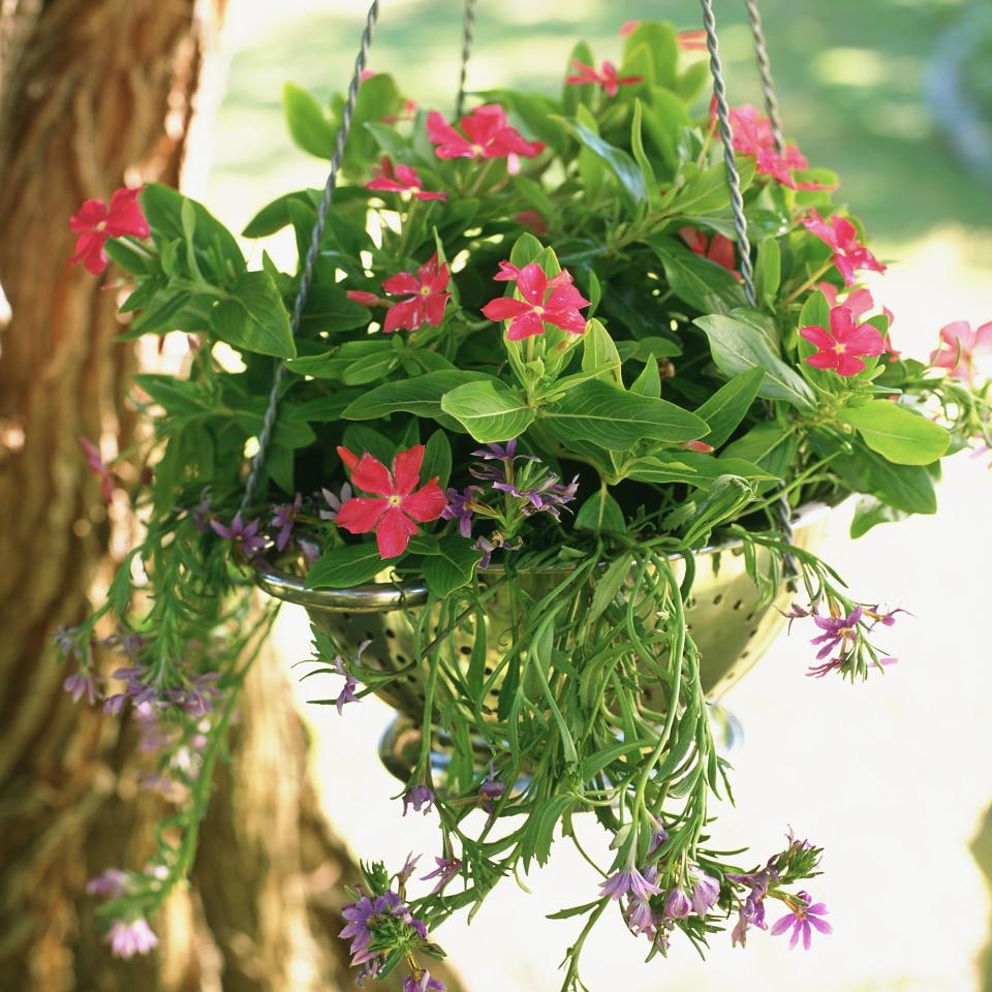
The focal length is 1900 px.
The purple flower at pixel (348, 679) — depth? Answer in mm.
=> 778
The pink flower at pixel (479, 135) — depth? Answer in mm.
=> 907
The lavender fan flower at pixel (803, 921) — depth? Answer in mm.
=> 754
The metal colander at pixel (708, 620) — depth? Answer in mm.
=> 840
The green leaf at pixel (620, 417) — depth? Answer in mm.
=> 736
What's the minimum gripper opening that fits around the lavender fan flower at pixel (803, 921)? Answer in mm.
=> 24
